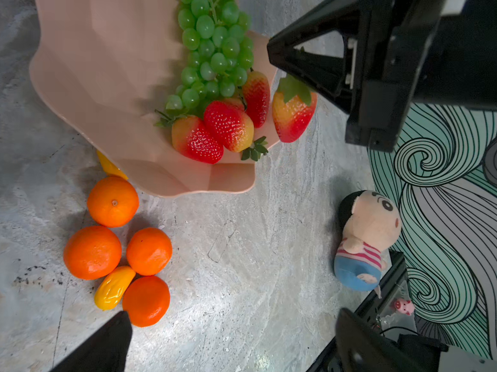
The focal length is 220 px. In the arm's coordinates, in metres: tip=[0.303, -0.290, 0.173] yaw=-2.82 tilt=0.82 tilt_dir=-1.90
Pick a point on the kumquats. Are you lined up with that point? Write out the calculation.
Kumquats: pixel (147, 301)
Where the gripper would land if lowered straight down: (154, 272)
Offset right in the image ≈ -0.007 m
Offset up in the image ≈ -0.023 m
Image right, in the arm's axes = (cos(yaw), sin(yaw)) = (cos(-2.82), sin(-2.82)) = (-0.949, -0.316)
Image up, in the arm's axes = (-sin(yaw), cos(yaw)) = (0.316, -0.949)
Move = offset right × image right + offset up × image up = -0.007 × (-0.949, -0.316) + (-0.023) × (0.316, -0.949) = (-0.001, 0.024) m
New position = tip + move = (0.303, -0.290) + (-0.001, 0.024) = (0.302, -0.266) m
Length of the move = √((-0.001)² + 0.024²) = 0.024 m
Lined up (within 0.02 m)? 0.024 ≥ 0.02, so no
